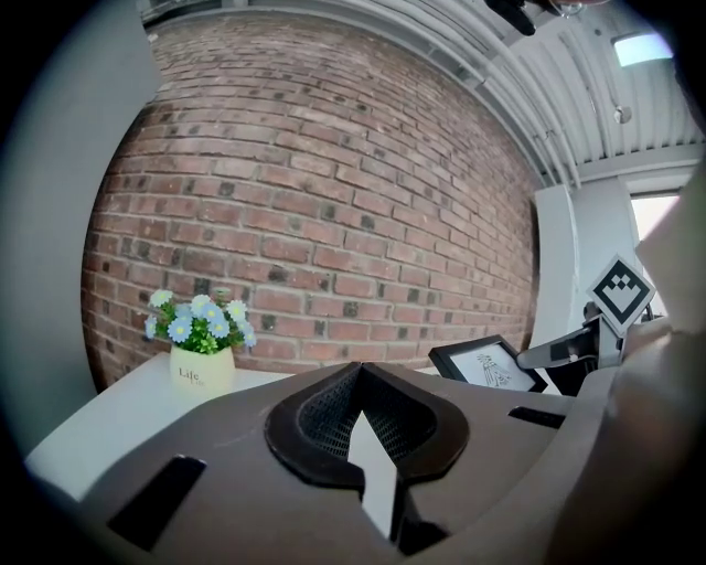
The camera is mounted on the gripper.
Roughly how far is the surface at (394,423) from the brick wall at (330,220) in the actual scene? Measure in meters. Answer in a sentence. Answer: The segment joining the surface at (394,423) and the brick wall at (330,220) has a length of 0.401 meters.
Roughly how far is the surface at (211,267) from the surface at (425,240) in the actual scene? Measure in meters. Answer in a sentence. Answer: The segment joining the surface at (211,267) and the surface at (425,240) has a length of 0.580 meters.
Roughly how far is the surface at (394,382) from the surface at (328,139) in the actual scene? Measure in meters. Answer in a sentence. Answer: The segment joining the surface at (394,382) and the surface at (328,139) has a length of 0.544 meters.
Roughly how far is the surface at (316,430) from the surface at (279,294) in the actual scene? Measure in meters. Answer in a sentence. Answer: The segment joining the surface at (316,430) and the surface at (279,294) has a length of 0.339 meters.
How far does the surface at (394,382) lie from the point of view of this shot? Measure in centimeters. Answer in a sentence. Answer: From the viewpoint of this photo, the surface at (394,382) is 7.9 centimeters away.
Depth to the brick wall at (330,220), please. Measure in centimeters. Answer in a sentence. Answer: In camera coordinates, the brick wall at (330,220) has a depth of 39.3 centimeters.
